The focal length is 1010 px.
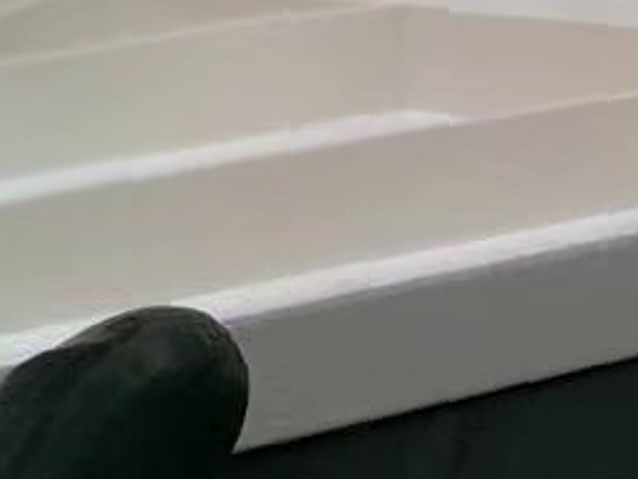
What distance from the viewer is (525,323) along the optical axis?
0.511 feet

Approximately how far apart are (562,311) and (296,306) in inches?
1.68

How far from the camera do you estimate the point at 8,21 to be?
9.76 inches

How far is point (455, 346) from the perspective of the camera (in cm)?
15.6

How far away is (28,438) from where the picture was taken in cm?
7.1

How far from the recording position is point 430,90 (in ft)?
0.752

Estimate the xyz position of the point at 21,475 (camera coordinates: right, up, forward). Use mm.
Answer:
(-19, -15, 68)

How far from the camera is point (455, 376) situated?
16.0 centimetres

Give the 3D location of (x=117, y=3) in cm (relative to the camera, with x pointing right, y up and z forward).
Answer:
(-4.8, 5.7, 25.2)

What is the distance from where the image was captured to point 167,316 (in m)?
0.093

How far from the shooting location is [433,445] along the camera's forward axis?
0.520 ft

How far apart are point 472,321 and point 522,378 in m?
0.018

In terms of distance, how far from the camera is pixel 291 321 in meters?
0.146

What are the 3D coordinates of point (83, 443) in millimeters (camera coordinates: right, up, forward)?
(-16, -14, 72)
